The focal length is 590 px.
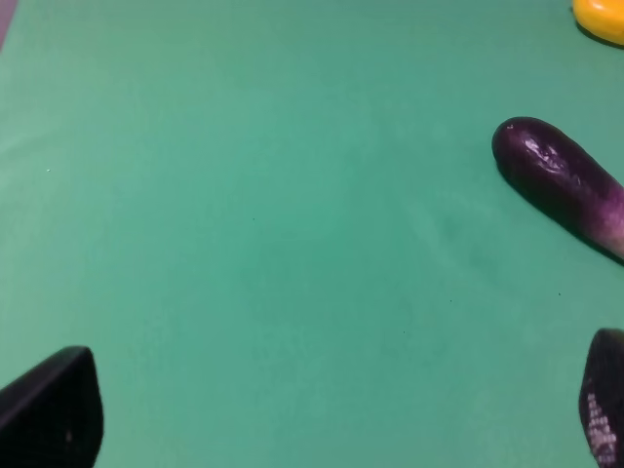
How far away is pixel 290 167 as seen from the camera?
0.440 meters

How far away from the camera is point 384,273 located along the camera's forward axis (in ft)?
1.283

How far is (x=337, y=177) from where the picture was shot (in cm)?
43.4

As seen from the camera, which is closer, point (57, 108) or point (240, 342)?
point (240, 342)

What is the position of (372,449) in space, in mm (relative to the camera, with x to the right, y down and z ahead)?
(34, 122, 333)

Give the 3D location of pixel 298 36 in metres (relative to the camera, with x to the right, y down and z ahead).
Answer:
(-0.011, -0.168, 0.515)

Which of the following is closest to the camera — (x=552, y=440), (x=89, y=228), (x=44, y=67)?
(x=552, y=440)

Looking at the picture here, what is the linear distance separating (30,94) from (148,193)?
0.148 meters

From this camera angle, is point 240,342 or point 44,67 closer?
point 240,342

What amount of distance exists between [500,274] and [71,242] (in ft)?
0.947

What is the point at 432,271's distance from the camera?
39.1 centimetres

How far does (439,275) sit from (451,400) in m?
0.081

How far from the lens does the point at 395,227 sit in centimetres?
41.0

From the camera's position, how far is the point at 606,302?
1.237 feet

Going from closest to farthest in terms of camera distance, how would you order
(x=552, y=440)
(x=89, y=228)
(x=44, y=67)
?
(x=552, y=440)
(x=89, y=228)
(x=44, y=67)

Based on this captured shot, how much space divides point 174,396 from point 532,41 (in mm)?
401

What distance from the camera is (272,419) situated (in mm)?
342

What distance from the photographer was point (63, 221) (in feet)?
1.371

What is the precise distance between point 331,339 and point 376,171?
13.6 centimetres

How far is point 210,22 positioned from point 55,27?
13.6 centimetres

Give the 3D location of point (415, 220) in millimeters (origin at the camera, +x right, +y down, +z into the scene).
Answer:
(73, -7, 412)

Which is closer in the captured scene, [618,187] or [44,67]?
[618,187]

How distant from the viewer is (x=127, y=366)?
36.1cm
